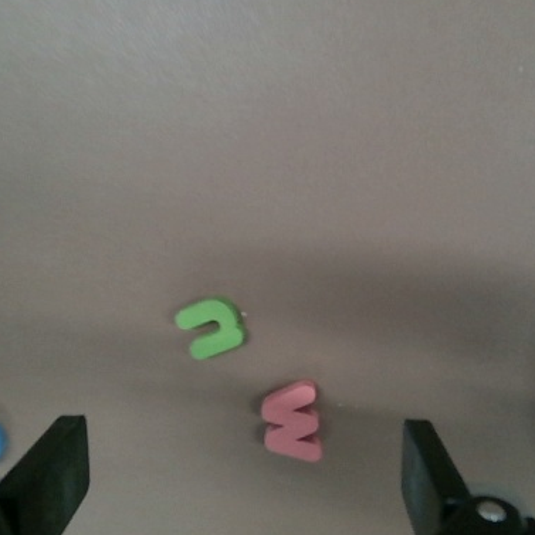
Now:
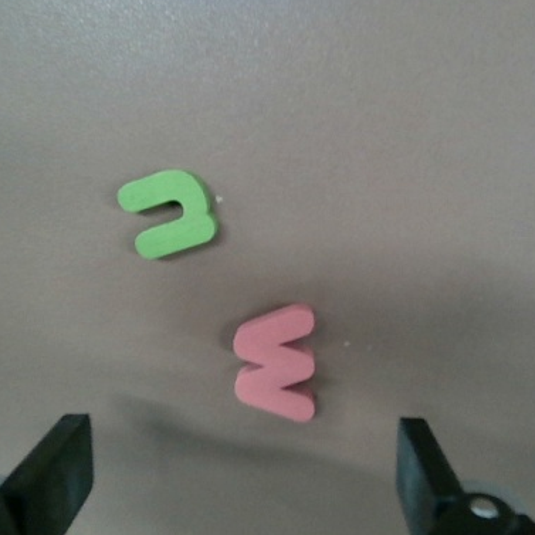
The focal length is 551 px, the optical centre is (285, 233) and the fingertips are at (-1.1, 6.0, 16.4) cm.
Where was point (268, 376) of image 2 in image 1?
[287, 432]
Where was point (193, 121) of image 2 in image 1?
[224, 261]
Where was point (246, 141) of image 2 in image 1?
[262, 272]
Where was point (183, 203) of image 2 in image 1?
[220, 321]
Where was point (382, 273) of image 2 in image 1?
[361, 354]
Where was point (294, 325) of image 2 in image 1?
[302, 396]
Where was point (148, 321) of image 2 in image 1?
[201, 400]
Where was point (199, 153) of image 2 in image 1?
[228, 285]
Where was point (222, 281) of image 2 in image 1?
[250, 369]
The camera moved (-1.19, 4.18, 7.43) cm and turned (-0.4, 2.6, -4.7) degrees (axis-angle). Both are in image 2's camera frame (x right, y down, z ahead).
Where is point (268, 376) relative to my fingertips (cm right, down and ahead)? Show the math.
Same point in image 1: (287, 432)
Lens distortion: small
With the camera's turn undone = (287, 432) rotated by (0.4, -2.6, 4.7) degrees = (246, 426)
Disparity in y = 426 - 376 = 50 px
Pixels from centre = 426 - 233 = 193 px
Depth = (focal length × move down - pixels from centre × move ahead) / disparity = (551 × 4.18 - 193 × 7.43) / 50 = (2303.18 - 1433.99) / 50 = 869.19 / 50 = 17.4 cm
Right of the camera = (x - centre x) × depth / focal length = (268 - 285) × 17.4 / 551 = -0.5 cm
Down from the camera = (y - centre y) × depth / focal length = (376 - 233) × 17.4 / 551 = 4.5 cm
From the fingertips = (right, down, depth) - fingertips = (-0.5, 4.5, 17.4) - (-1.1, 6.0, 16.4) = (0.6, -1.5, 1.0) cm
Between the fingers? maybe
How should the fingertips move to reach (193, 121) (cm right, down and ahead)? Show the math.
Same point in image 1: (224, 261)
Lens distortion: small
With the camera's turn undone = (224, 261) rotated by (0.4, -2.6, 4.7) degrees = (197, 251)
Disparity in y = 251 - 121 = 130 px
Pixels from centre = 251 - 233 = 18 px
Depth = (focal length × move down - pixels from centre × move ahead) / disparity = (551 × 4.18 - 18 × 7.43) / 130 = (2303.18 - 133.74) / 130 = 2169.44 / 130 = 16.7 cm
Right of the camera = (x - centre x) × depth / focal length = (193 - 285) × 16.7 / 551 = -2.8 cm
Down from the camera = (y - centre y) × depth / focal length = (121 - 233) × 16.7 / 551 = -3.4 cm
From the fingertips = (right, down, depth) - fingertips = (-2.8, -3.4, 16.7) - (-1.1, 6.0, 16.4) = (-1.7, -9.4, 0.3) cm
Between the fingers? no
